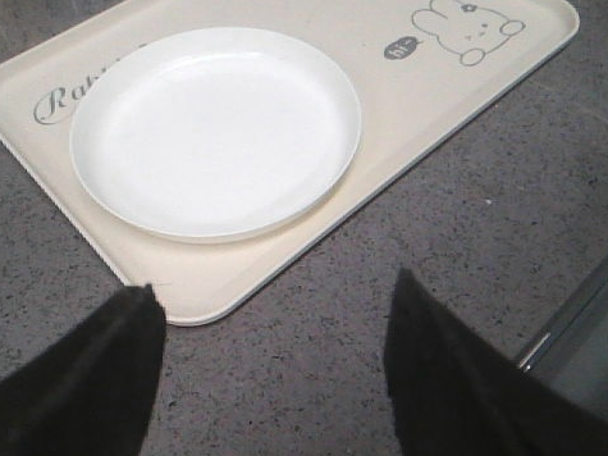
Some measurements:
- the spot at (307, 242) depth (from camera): 35.2 cm
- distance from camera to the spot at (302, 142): 39.8 cm
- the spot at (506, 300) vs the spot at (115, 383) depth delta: 24.2 cm
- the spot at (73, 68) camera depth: 45.5 cm
